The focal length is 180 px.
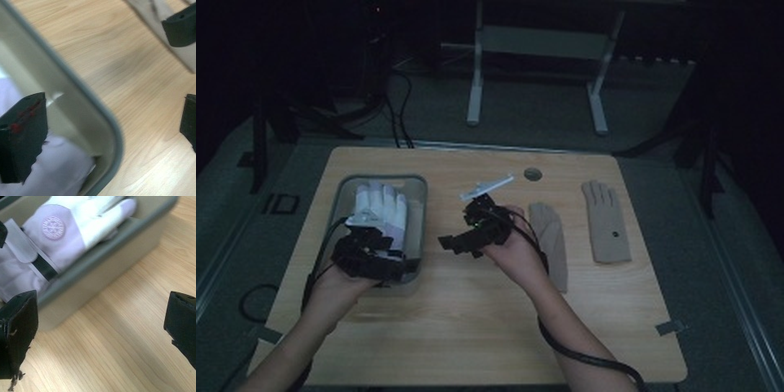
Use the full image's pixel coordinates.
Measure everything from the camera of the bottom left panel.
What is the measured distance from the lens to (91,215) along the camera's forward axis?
0.234 meters

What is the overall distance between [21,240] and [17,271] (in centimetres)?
4.0

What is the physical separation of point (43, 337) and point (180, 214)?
30.1 cm

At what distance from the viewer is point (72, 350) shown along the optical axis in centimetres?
23.0

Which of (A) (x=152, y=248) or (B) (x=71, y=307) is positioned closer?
(B) (x=71, y=307)

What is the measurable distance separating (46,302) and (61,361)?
9.3 centimetres

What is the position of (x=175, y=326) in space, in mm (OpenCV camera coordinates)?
(39, 16, 91)

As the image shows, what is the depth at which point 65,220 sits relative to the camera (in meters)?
0.230

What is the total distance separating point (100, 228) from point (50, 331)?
0.154m

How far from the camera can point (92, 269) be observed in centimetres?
19.1

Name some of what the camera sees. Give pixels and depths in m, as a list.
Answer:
- white glove (74, 233): 0.233 m

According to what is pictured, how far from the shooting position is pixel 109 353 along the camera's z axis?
0.224 metres

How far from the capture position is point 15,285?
21.0 cm

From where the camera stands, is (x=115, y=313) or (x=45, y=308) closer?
(x=45, y=308)

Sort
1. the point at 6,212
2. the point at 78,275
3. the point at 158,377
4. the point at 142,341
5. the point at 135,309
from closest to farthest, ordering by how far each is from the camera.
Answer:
1. the point at 78,275
2. the point at 158,377
3. the point at 142,341
4. the point at 135,309
5. the point at 6,212

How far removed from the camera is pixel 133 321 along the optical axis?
23.9 centimetres

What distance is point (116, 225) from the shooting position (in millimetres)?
243

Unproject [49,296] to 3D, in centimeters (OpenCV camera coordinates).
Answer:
(-4.8, 0.2, 17.0)
